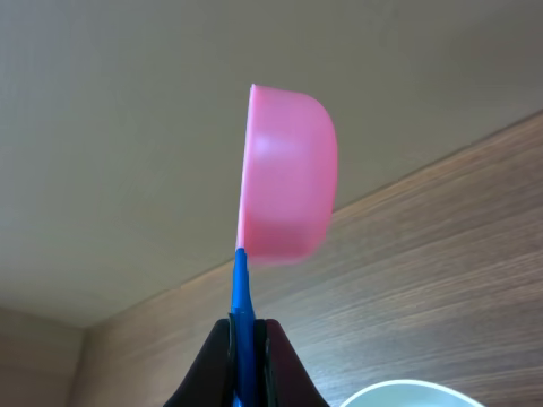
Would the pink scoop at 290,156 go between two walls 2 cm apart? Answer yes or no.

no

